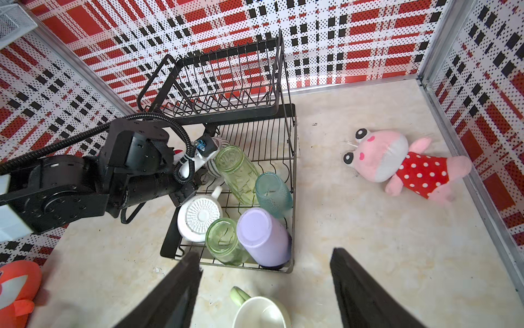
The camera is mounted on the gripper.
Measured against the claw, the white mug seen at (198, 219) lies left.
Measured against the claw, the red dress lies right.
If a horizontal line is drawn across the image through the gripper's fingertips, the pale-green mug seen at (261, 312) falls below it.
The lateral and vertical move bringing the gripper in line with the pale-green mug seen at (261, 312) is 7 mm to the left and 290 mm down.
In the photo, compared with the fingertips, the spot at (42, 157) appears higher.
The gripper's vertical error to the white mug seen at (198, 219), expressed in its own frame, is 187 mm down.
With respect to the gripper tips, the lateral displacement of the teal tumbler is 14 mm to the right.
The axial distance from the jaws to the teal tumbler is 229 mm.
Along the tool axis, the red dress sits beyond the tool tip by 252 mm.
